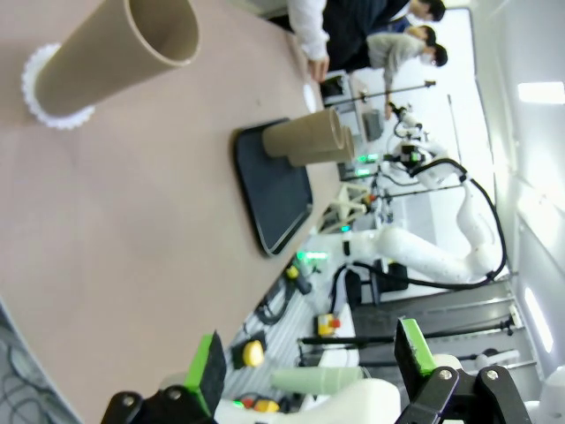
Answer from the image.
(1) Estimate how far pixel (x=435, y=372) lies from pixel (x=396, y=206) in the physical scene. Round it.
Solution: 9 ft
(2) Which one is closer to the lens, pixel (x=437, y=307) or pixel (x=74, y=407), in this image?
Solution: pixel (x=74, y=407)
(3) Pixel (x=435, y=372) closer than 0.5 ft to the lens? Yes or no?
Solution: yes
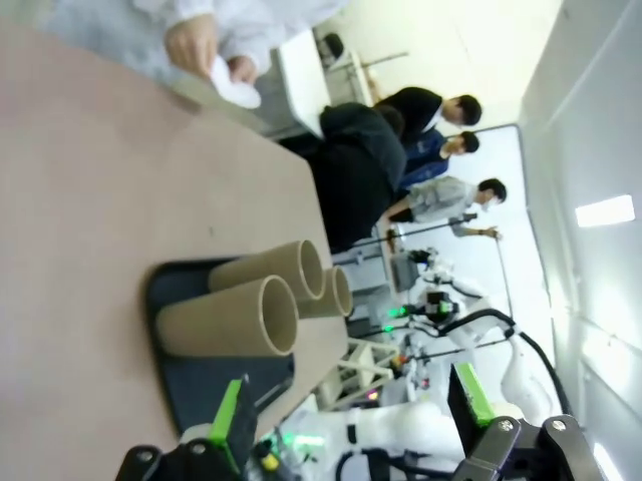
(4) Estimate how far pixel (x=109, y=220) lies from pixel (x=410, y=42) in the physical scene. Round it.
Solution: 11 ft
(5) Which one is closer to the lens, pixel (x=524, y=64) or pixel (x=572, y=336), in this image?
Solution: pixel (x=524, y=64)
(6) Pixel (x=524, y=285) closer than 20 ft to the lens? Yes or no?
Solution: yes
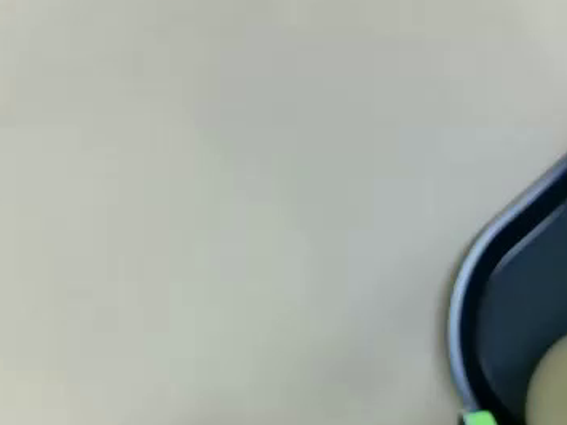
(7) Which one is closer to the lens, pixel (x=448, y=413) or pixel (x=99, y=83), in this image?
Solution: pixel (x=448, y=413)
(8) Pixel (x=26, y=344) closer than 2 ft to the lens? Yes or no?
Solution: yes
